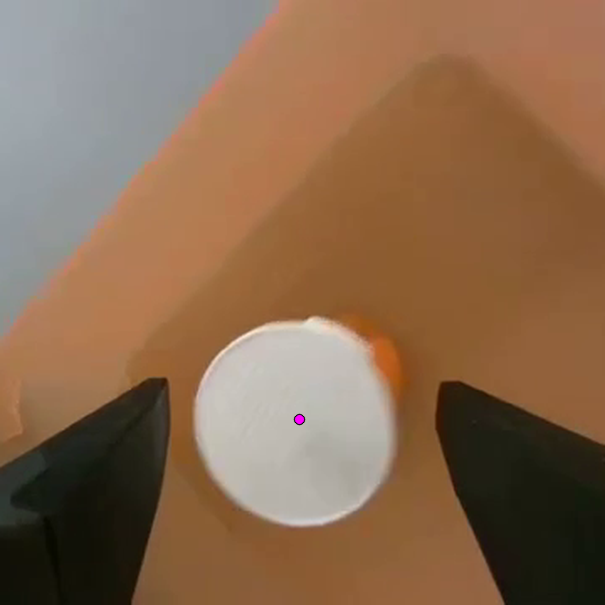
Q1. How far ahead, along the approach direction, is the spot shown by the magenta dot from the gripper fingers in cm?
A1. 1.2 cm.

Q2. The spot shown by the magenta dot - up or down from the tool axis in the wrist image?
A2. Down.

